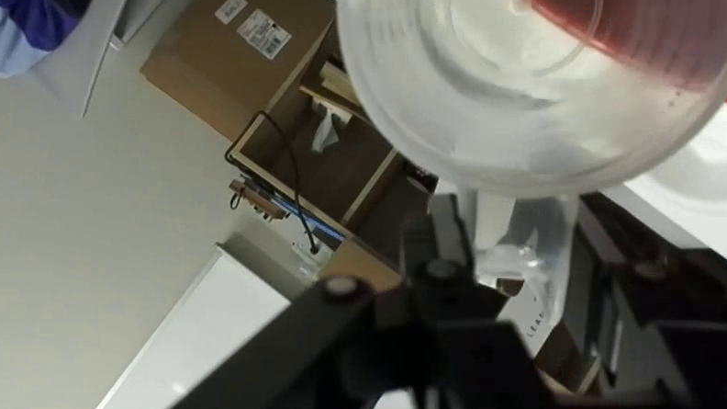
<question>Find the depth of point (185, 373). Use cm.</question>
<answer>About 225.9cm</answer>
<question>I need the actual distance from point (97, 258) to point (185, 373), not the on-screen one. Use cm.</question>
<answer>About 49.2cm</answer>
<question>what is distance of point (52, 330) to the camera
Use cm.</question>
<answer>About 230.6cm</answer>
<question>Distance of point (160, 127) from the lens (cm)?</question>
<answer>About 233.5cm</answer>
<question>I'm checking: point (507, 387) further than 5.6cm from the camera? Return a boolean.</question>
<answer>True</answer>
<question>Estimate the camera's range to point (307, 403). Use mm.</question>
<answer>About 102mm</answer>
